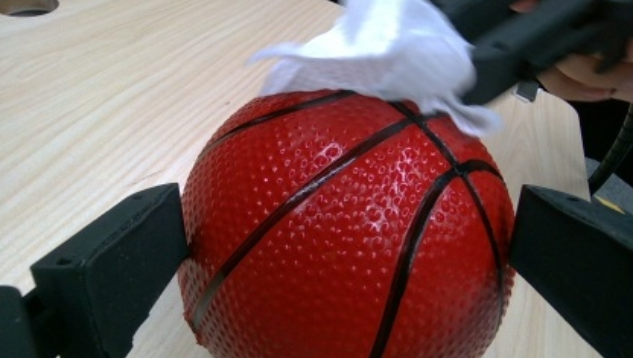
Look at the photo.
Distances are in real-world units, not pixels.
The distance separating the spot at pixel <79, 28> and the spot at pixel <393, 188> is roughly 34.3 centimeters.
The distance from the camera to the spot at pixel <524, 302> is 20.3 centimeters.
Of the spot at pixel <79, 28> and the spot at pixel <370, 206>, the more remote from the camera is the spot at pixel <79, 28>.
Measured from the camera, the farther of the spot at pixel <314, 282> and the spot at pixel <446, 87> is the spot at pixel <446, 87>.
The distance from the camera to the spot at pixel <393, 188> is 7.4 centimeters.
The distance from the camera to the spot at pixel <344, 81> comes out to 9.7 centimeters.
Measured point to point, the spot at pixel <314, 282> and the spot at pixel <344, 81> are 5.8 centimeters apart.
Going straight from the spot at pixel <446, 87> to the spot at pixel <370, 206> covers 4.6 centimeters.
